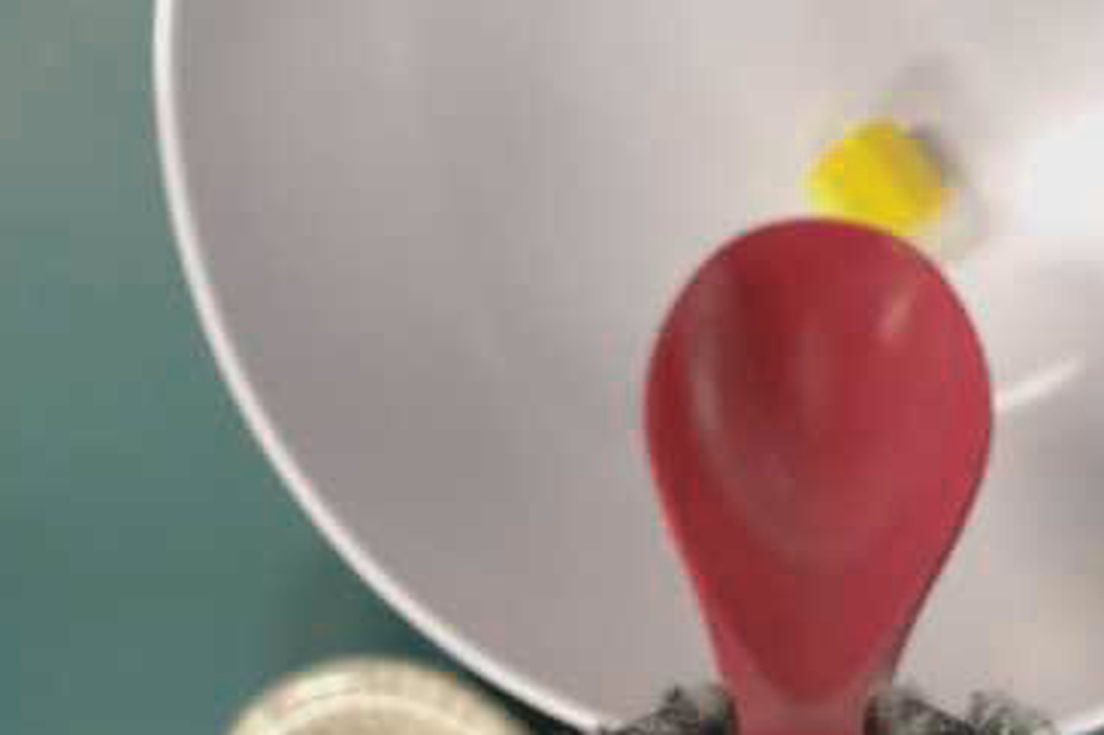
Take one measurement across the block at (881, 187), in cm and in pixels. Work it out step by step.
True span ≈ 1.5 cm
Endpoints: (837, 143), (921, 226)
Span in the image = √((921 − 837)² + (226 − 143)²) = 118 px
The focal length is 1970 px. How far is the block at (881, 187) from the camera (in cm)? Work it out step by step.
Distance = focal length × true span ÷ span in the image = 1970 × 1.5 ÷ 118 = 25.0 cm
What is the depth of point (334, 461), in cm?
22.9
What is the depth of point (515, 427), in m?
0.243
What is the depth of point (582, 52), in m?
0.255
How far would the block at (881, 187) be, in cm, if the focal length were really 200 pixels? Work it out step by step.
Distance = focal length × true span ÷ span in the image = 200 × 1.5 ÷ 118 = 2.5 cm
